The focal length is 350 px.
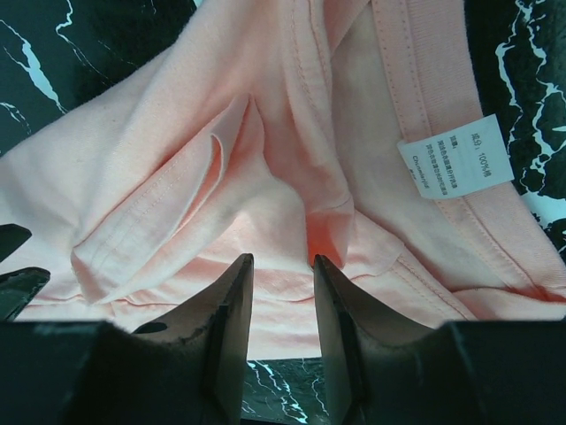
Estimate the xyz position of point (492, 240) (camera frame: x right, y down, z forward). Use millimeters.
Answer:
(90, 11, 150)

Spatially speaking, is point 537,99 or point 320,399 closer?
point 537,99

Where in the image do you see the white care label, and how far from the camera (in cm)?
(455, 155), 12.4 cm

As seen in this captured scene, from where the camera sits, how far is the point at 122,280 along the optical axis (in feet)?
0.674

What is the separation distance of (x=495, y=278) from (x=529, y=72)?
0.094 m

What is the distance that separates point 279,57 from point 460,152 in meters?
0.074

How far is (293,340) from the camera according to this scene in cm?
24.5

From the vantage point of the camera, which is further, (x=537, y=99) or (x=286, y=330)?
(x=286, y=330)

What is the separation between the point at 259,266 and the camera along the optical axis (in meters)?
0.181

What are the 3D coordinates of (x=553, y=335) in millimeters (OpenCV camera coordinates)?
(26, 12, 34)

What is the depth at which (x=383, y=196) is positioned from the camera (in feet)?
0.501

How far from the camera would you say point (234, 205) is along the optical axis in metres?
0.151

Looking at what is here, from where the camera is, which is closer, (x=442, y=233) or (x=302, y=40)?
(x=302, y=40)

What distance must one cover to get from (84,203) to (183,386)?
0.543 ft

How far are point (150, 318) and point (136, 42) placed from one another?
210mm

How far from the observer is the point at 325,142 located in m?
0.136

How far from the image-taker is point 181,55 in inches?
4.79

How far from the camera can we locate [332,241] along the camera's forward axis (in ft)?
0.534
